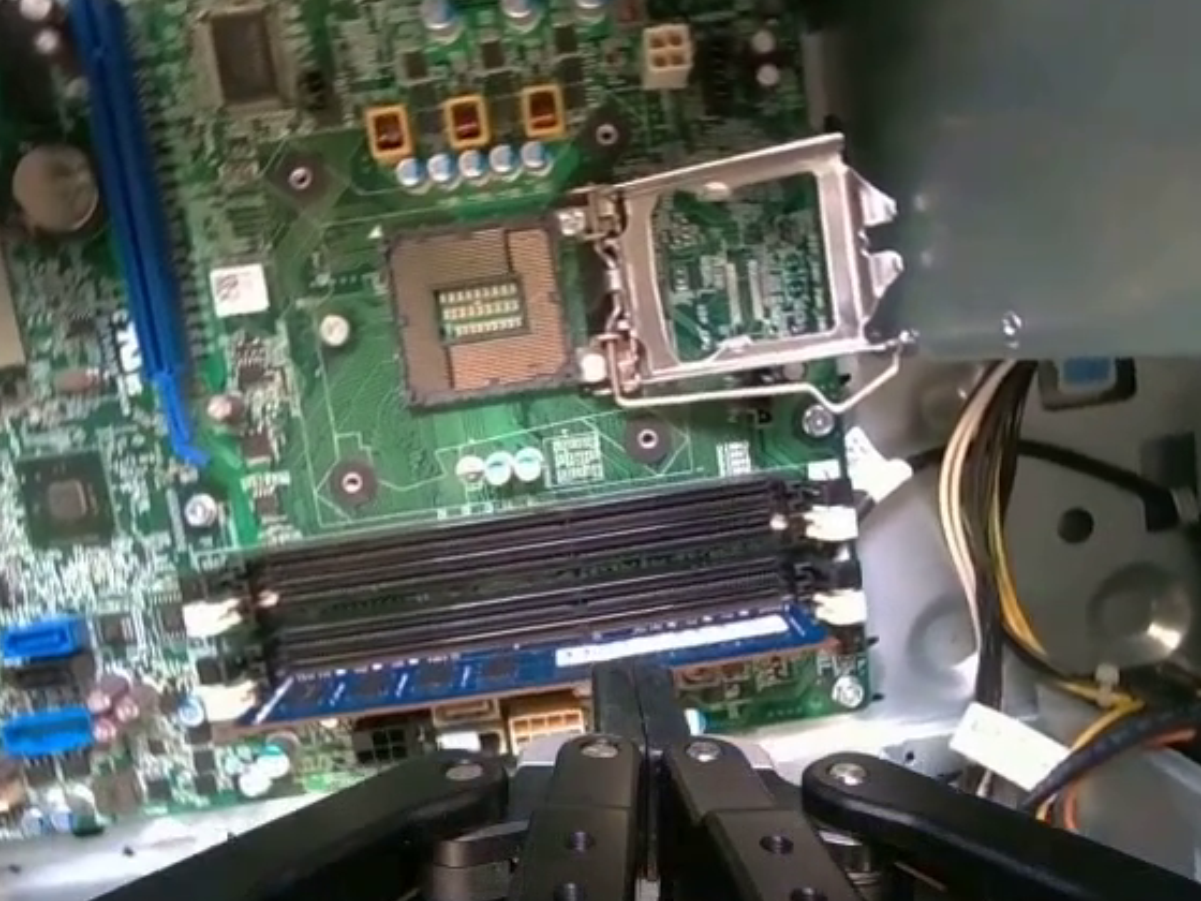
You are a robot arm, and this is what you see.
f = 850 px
[request] Should the green motherboard near x=335, y=397 be moved right or left so that it lands in the horizontal middle of the photo?
[reply] Right
[request] Which side of the ram near x=528, y=672 is the green motherboard near x=335, y=397 on in the image, left or right?
[reply] Left
[request] To land on the ram near x=528, y=672, should the open processor socket near x=475, y=312 move up or down on screen?
[reply] Down
[request] Would the open processor socket near x=475, y=312 be narrow enough to fit between fingers spread 2.2 cm apart? Return a boolean.
[reply] False
[request] Relative to the open processor socket near x=475, y=312, how far left/right, up/down and forward/back is the green motherboard near x=335, y=397, using the camera's directions?
[reply] Left 3.5 cm, then down 2.1 cm, then forward 0.2 cm
